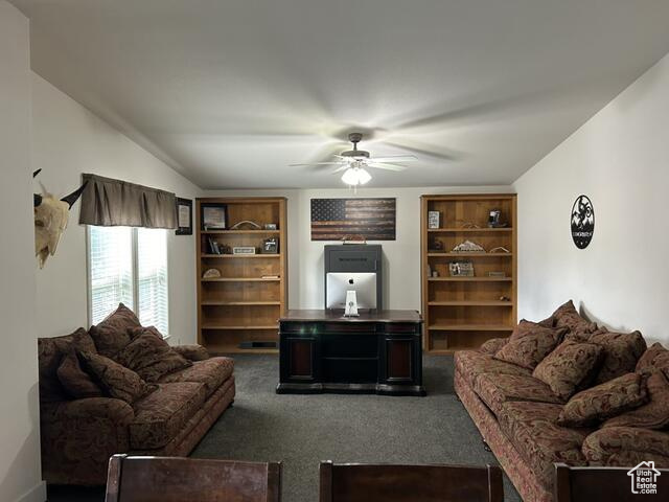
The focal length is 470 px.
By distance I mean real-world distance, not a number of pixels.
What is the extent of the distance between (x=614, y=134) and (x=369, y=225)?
3.38 m

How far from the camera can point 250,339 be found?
265 inches

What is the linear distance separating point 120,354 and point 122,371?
47 centimetres

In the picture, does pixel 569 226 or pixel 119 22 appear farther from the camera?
pixel 569 226

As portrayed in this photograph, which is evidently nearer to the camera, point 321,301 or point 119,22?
point 119,22

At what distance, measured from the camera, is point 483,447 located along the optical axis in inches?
136

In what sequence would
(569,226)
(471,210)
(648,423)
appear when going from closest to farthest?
1. (648,423)
2. (569,226)
3. (471,210)

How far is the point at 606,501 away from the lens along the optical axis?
1103 millimetres

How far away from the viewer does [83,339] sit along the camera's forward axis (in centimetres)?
328

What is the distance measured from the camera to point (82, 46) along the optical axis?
288 centimetres

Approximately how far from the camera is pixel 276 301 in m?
6.51

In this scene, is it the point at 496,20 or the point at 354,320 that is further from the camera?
the point at 354,320

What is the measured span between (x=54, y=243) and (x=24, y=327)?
28.7 inches

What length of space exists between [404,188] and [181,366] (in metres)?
3.87

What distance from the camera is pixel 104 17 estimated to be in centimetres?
258

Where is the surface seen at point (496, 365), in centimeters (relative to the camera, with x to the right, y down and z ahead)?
(132, 93, 386)

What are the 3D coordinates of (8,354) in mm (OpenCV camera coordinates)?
(-1723, 545, 2504)

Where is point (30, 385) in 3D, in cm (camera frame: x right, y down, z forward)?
(-172, 76, 268)

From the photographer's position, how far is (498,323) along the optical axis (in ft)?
21.3

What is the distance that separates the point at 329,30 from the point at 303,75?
0.57 m

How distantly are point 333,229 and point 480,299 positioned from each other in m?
2.23

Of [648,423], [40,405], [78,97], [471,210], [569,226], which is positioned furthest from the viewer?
[471,210]

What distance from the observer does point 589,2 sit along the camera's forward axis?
244 cm
